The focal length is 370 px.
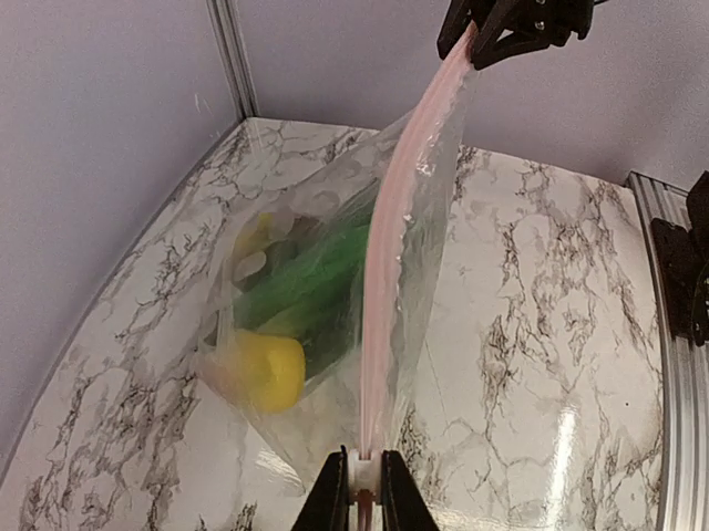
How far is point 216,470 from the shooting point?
299 millimetres

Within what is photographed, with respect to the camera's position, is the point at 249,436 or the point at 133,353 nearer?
the point at 249,436

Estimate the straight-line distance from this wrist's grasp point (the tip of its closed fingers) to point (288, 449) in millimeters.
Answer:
247

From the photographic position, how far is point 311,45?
0.54 metres

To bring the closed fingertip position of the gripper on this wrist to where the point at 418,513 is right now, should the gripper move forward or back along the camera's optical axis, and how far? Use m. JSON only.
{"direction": "back", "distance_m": 0.031}

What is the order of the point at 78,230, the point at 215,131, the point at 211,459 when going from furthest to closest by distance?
the point at 215,131 → the point at 78,230 → the point at 211,459

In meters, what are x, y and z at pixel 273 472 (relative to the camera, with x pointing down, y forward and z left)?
(0.180, 0.298, 0.080)

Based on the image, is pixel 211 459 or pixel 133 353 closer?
pixel 211 459

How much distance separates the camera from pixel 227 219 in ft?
1.60

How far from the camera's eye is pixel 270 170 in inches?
21.50

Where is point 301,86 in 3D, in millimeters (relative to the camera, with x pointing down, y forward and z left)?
(-335, 611, 107)

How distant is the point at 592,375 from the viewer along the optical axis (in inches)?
12.94

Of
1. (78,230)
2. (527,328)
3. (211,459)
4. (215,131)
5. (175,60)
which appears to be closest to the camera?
(211,459)

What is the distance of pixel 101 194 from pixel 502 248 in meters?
0.54

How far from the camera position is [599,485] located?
0.26 metres

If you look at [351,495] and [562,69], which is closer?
[351,495]

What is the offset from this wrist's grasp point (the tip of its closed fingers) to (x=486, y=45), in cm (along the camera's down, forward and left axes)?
(-17.9, 8.0, -6.8)

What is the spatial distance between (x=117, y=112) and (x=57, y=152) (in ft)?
0.36

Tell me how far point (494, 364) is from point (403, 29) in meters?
0.48

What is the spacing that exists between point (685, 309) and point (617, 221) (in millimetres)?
164

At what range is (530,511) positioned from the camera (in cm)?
26.0

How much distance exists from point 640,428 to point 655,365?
3.16 inches

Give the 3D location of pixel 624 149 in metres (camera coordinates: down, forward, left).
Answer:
(-0.204, 0.491, -0.435)

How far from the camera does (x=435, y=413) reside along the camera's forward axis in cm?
32.5

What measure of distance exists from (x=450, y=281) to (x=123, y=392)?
39.1cm

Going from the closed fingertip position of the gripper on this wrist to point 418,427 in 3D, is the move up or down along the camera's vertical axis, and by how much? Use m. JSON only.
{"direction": "down", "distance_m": 0.087}

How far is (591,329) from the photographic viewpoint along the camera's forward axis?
0.36m
